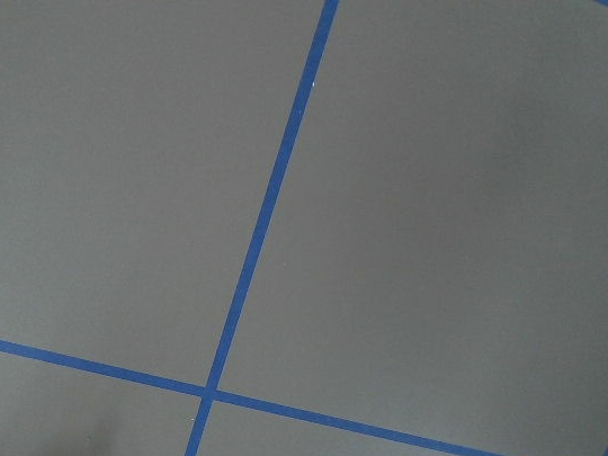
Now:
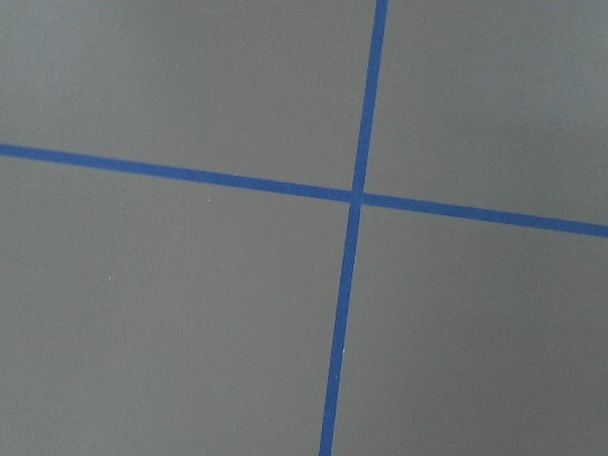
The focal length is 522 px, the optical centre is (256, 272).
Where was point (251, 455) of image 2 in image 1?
[195, 184]
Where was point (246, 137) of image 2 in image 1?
out of view
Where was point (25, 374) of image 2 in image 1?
out of view
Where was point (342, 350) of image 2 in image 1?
[311, 87]
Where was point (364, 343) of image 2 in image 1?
[336, 83]
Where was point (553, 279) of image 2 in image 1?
[548, 49]
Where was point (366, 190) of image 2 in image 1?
out of view
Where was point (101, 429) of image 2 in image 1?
[31, 130]
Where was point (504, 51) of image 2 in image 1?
out of view
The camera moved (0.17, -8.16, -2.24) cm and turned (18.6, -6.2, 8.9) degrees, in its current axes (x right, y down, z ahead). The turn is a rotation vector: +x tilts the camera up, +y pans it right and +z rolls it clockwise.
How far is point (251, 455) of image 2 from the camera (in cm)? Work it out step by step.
Match in image 1: (195, 184)
Lens distortion: small
Corrected for the turn = (195, 184) rotated by (-18.6, 6.2, -8.9) degrees = (252, 361)
Disparity in y = 361 - 455 = -94 px
Pixels from centre = 361 - 272 = 89 px
Depth = (focal length * move down - pixels from centre * move ahead) / disparity = (522 * (-8.16) - 89 * (-2.24)) / (-94) = (-4259.52 - (-199.36)) / (-94) = -4060.16 / (-94) = 43.2 cm
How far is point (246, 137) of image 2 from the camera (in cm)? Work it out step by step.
Match in image 1: out of view, so can't triangulate
Depth by eye ≈ 44.4 cm
